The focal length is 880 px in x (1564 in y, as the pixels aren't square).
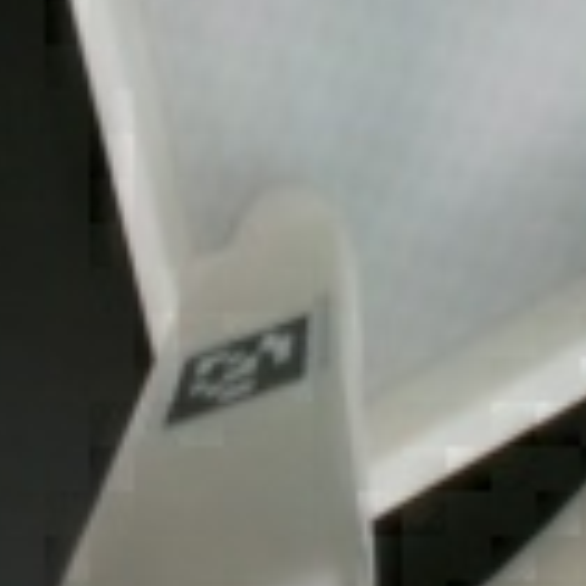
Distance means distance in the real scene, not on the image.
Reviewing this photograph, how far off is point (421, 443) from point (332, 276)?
0.213 ft

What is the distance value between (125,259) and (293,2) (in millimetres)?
54

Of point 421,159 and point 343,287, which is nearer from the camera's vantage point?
point 343,287

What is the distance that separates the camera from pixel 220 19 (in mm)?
204

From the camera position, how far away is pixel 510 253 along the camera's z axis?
0.21 meters

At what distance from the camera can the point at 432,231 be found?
208 millimetres

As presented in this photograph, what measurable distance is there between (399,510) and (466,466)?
0.69 inches

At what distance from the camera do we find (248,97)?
0.21 m

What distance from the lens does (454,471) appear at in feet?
0.71

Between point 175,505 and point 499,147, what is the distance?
4.97 inches

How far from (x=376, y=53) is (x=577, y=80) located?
1.82 inches

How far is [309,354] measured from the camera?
122mm

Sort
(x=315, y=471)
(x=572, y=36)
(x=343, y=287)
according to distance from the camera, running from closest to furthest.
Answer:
(x=315, y=471), (x=343, y=287), (x=572, y=36)

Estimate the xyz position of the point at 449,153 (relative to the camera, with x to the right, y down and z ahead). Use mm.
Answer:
(37, -18, 205)

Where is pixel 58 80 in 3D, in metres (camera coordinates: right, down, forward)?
(-0.055, -0.028, 0.209)

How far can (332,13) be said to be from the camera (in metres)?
0.20

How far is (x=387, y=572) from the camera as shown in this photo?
220 mm

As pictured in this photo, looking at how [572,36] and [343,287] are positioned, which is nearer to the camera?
[343,287]

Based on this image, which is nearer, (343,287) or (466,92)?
(343,287)

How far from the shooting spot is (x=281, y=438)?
0.337ft

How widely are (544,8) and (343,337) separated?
9.6 cm

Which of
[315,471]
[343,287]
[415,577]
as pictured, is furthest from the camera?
[415,577]

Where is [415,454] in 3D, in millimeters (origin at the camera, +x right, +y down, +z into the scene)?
(29, 21, 204)
